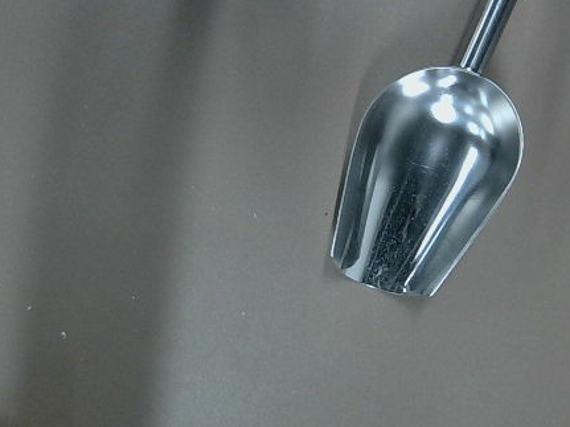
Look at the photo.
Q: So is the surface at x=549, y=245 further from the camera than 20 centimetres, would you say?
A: yes
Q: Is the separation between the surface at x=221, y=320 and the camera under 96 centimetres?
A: yes
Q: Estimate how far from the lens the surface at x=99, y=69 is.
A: 37.9 centimetres
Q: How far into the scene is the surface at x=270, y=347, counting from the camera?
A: 40.2 centimetres
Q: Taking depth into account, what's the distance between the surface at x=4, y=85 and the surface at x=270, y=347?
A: 23.4 centimetres
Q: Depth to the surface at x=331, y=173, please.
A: 39.2 centimetres
